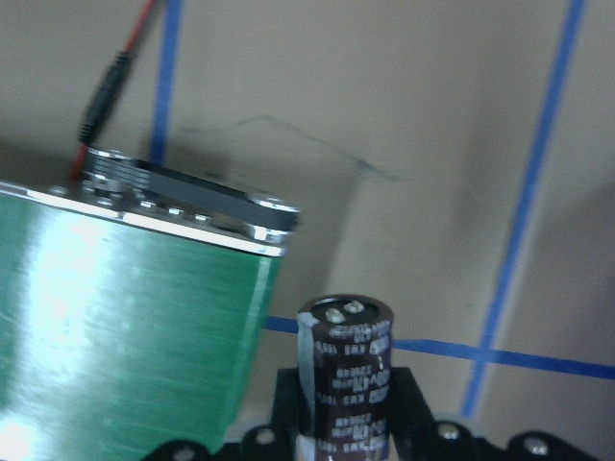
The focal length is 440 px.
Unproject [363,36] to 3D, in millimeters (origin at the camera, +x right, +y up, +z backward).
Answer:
(31, 116, -269)

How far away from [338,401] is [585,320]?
24.9 cm

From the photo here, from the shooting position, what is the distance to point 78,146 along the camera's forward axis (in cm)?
28.2

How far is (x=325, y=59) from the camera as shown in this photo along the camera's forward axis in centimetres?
27.2

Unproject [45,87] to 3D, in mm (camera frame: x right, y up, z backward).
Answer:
(-167, 87, -276)

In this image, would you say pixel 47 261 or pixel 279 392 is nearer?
pixel 279 392

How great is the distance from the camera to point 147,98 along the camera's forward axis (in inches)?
10.90

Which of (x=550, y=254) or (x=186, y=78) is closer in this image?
(x=186, y=78)

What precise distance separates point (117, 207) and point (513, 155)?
0.237 m

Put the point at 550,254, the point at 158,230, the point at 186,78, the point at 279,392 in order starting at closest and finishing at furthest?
the point at 279,392 → the point at 158,230 → the point at 186,78 → the point at 550,254

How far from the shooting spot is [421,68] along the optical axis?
0.895 ft

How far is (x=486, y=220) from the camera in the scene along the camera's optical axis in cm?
29.1

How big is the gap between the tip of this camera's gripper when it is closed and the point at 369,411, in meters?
0.026

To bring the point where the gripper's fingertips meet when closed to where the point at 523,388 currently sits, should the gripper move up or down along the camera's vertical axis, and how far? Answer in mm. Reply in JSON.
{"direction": "down", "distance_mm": 55}

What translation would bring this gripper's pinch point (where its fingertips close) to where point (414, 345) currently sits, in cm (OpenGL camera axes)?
(6.0, -2.2, -14.9)

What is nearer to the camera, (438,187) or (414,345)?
(438,187)

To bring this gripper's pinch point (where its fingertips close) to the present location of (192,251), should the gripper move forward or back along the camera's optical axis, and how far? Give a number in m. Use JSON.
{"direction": "forward", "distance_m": 0.064}

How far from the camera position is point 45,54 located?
272mm

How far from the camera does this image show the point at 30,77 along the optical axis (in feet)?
0.901

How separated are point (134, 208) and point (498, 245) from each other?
22.6 cm

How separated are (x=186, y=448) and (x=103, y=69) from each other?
0.808ft

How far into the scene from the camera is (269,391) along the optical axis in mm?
313

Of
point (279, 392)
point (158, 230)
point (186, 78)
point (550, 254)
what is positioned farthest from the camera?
point (550, 254)

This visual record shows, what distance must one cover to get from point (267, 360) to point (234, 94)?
17.9 cm

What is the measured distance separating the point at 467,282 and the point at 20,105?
311 millimetres

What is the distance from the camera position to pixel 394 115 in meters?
0.278

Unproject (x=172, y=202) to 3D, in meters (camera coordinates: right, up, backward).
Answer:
(-0.074, 0.014, -0.235)
